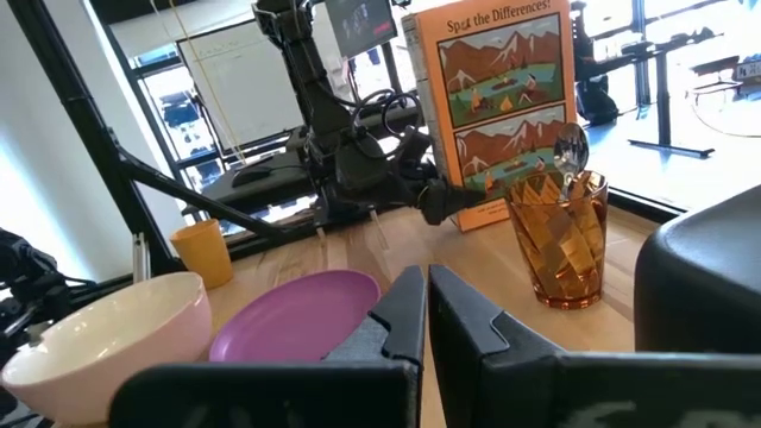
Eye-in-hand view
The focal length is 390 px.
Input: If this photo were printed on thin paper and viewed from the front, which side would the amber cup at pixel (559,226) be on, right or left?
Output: Right
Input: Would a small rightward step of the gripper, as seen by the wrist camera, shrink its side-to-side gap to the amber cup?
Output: Yes
